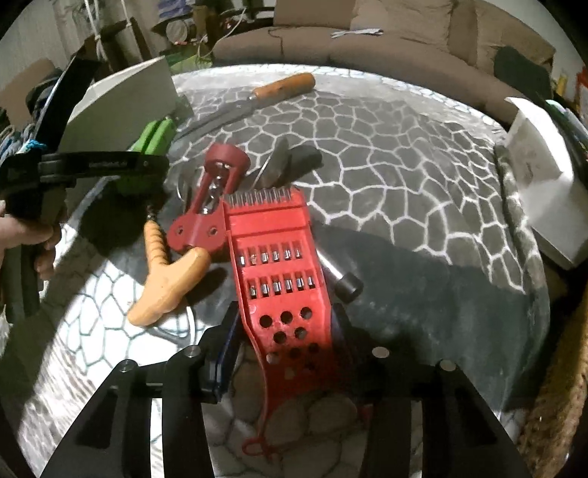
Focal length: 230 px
Point to a red grater. [279, 267]
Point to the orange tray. Not found
Point [248, 292] — depth? 0.116 m
